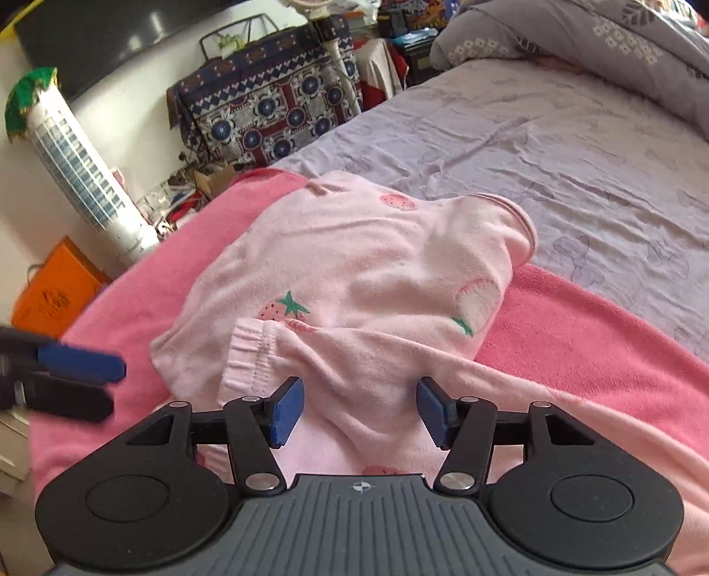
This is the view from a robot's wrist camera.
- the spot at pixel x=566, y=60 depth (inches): 17
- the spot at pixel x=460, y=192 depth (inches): 12
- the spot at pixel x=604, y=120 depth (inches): 13
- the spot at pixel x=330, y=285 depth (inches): 8
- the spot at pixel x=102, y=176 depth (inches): 31
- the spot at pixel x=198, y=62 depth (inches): 38
